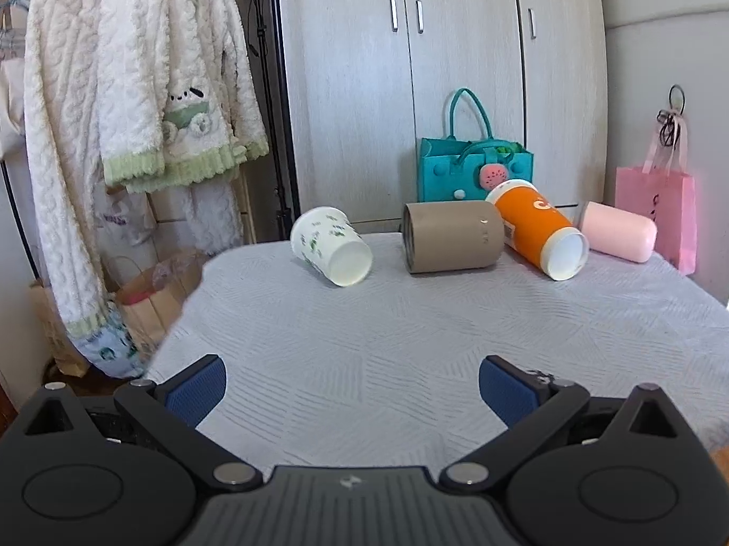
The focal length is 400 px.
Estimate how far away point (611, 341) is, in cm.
28.2
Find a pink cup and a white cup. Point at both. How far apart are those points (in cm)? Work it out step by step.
Pink cup: pixel (622, 234), depth ≈ 40.6 cm
White cup: pixel (323, 236), depth ≈ 41.0 cm
Gap in the image plane ≈ 36.6 cm
Depth gap = 41.0 - 40.6 = 0.4 cm
Distance = sqrt(gap in the image plane^2 + depth gap^2) = sqrt(36.6^2 + 0.4^2) = 36.6 cm
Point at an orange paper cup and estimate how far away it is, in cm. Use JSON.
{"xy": [539, 231], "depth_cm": 39.1}
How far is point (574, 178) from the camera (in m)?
1.133
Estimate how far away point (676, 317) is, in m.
0.294
